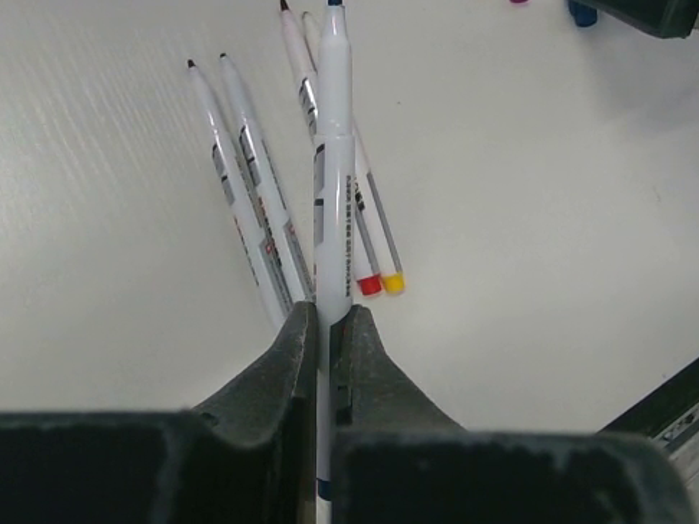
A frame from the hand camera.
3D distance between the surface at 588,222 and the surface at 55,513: 0.31 metres
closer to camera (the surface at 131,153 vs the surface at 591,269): the surface at 131,153
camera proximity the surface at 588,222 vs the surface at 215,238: the surface at 215,238
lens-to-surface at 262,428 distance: 0.07 metres
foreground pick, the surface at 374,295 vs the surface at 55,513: the surface at 55,513
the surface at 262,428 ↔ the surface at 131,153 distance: 0.17 metres
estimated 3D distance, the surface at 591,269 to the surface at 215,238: 0.20 metres
